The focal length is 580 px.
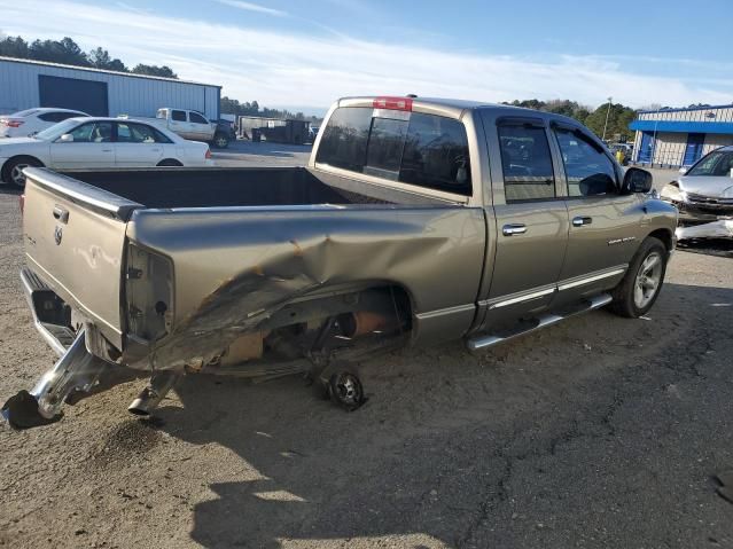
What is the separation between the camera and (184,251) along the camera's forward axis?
2591 mm

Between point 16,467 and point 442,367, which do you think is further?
point 442,367

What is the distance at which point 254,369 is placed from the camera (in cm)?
327

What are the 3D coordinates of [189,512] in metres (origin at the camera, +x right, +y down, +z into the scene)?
(-0.84, 1.13, 2.78)

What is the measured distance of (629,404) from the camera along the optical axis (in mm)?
4105

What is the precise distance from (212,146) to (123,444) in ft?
101

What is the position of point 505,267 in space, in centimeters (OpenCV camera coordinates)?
(96, -5, 403)

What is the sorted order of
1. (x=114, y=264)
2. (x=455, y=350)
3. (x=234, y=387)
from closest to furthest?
(x=114, y=264), (x=234, y=387), (x=455, y=350)

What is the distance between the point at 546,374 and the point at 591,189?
160 centimetres

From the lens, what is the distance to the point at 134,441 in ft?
10.8

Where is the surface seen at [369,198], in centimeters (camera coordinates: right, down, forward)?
(3, -59, 454)

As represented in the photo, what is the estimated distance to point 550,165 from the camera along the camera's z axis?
14.6 ft

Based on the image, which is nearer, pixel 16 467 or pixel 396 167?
pixel 16 467

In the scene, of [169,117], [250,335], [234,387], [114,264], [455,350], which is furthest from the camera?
[169,117]

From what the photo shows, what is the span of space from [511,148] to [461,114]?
1.47 ft

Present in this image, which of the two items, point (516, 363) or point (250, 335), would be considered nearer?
point (250, 335)

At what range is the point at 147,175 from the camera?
4.37 meters

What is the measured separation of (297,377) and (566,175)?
2.59 metres

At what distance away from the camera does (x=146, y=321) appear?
268 centimetres

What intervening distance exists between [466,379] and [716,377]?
2.05 metres

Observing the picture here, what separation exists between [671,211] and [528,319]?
2371mm

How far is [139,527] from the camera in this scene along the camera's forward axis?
8.74 feet

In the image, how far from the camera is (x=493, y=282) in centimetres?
401
